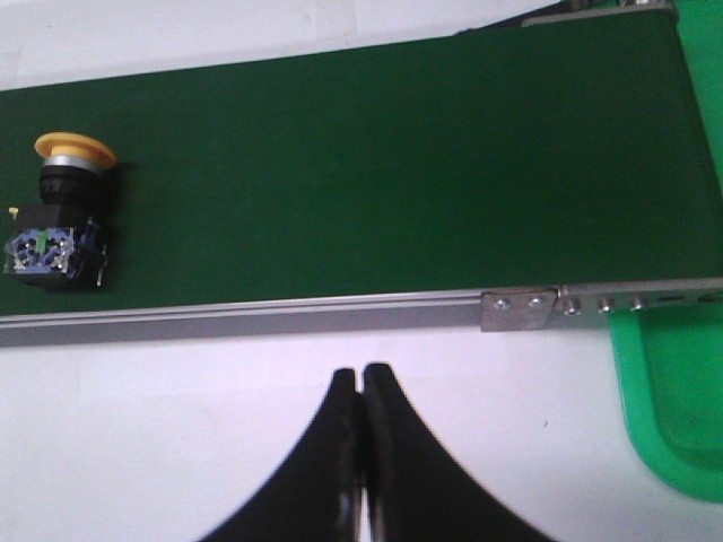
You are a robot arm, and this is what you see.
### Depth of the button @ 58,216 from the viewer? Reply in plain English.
It's about 11.1 inches away.

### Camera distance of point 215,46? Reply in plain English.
17.0 inches from the camera.

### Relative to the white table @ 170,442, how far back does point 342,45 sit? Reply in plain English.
The gap is 3.2 inches.

